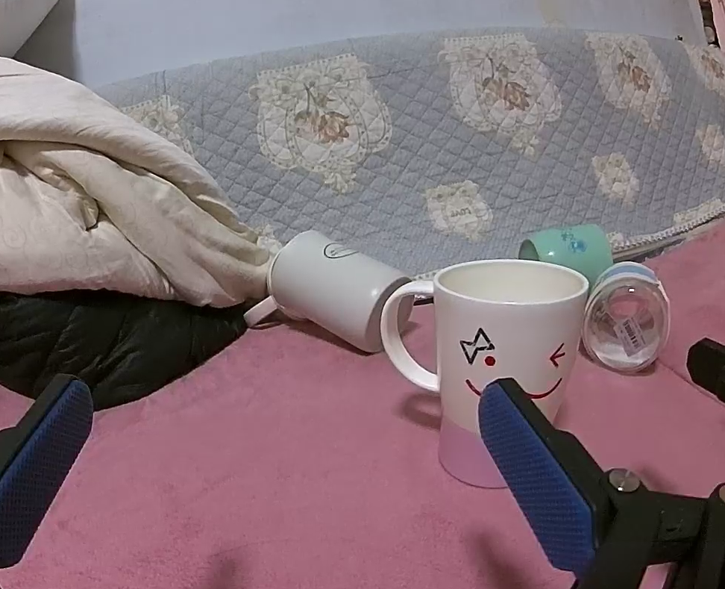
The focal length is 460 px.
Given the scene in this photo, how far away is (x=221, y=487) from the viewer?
0.738 ft

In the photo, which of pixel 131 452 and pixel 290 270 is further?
pixel 290 270

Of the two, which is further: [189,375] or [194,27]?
[194,27]

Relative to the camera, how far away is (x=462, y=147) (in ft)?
2.063

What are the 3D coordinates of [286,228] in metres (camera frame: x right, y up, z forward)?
(-0.102, 0.090, 0.613)

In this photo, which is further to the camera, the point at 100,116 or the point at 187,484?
the point at 100,116

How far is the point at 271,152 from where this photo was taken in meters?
0.608

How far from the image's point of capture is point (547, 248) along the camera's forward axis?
0.457 m

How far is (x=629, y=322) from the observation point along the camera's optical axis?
319 millimetres

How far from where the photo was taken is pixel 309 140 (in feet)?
2.007

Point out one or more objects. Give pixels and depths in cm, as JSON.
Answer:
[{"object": "smiley mug", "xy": [505, 353], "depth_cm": 19.4}]

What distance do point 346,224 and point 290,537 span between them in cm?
47.2

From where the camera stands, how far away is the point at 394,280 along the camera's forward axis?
0.379 metres

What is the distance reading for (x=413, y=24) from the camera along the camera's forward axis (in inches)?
26.65

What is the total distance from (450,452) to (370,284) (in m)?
0.178

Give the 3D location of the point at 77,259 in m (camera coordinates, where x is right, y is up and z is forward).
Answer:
(-0.215, 0.023, 0.300)

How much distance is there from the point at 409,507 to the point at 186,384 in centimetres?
21.7

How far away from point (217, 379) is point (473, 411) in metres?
0.225
